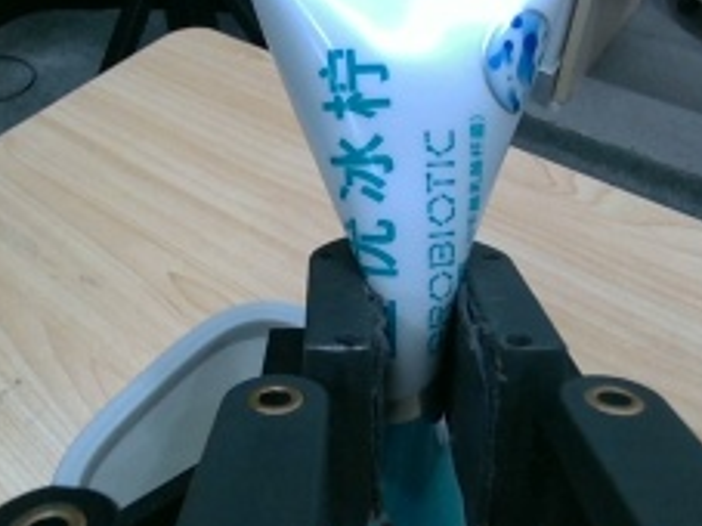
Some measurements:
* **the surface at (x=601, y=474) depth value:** 0.061 m
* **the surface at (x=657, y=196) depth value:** 1.232 m
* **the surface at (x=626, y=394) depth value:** 0.072 m
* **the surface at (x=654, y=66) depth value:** 1.502 m
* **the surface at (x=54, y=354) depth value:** 0.295 m
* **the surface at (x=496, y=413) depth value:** 0.077 m
